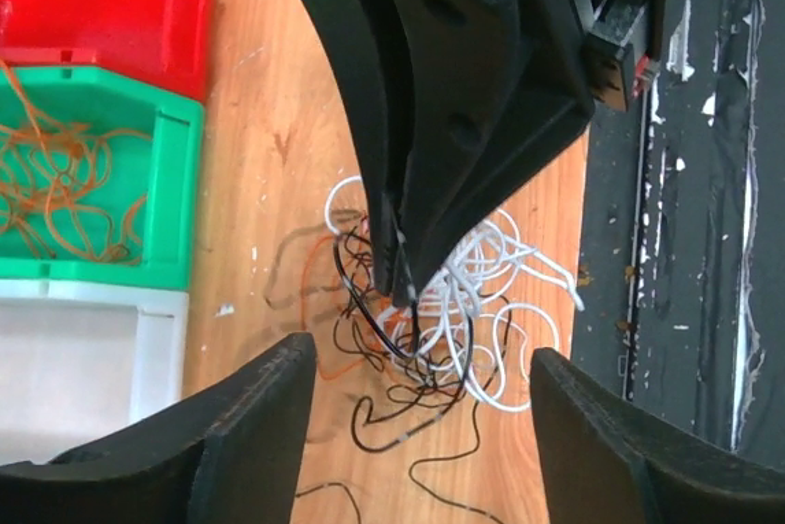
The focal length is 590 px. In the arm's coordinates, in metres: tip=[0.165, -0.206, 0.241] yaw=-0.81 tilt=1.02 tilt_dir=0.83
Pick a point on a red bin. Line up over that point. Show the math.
Red bin: at (104, 7)
Where the gripper would land: (461, 363)
Gap right in the picture ≈ -0.257 m
Gap up in the picture ≈ 0.245 m
Picture right, in the arm's axes = (cos(yaw), sin(yaw)) = (cos(-0.81), sin(-0.81)) = (0.689, -0.724)
Picture up, in the arm's axes = (-sin(yaw), cos(yaw)) = (0.724, 0.689)
Move = gap right × picture right + gap up × picture up = -0.257 × (0.689, -0.724) + 0.245 × (0.724, 0.689) = (0.000, 0.355) m
Goal = tip + move = (0.165, -0.206) + (0.000, 0.355) = (0.165, 0.149) m
Length of the move = √(0.000² + 0.355²) = 0.355 m
Lined up before moving (within 0.02 m)? 0.355 ≥ 0.02, so no
